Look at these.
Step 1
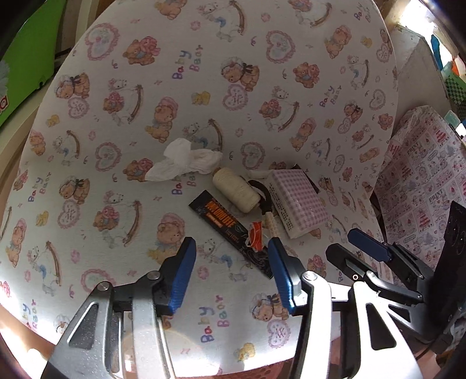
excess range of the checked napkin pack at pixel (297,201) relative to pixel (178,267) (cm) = 9.4
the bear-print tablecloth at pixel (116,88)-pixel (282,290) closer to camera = pixel (282,290)
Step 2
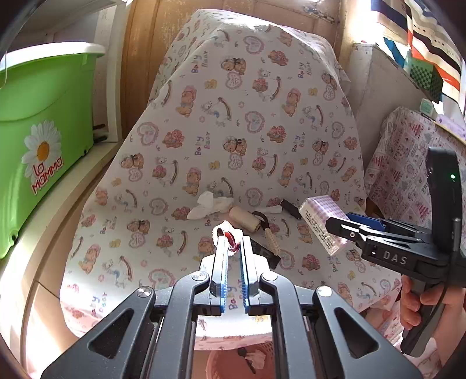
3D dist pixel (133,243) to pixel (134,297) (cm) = 18.5
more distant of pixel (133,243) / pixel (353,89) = pixel (353,89)
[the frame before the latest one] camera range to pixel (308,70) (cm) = 14.6
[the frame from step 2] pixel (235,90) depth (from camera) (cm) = 24.1
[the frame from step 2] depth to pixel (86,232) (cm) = 20.7
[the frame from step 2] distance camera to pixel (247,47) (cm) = 20.8
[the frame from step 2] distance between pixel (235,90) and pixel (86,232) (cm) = 32.1
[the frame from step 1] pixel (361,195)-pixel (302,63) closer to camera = pixel (302,63)
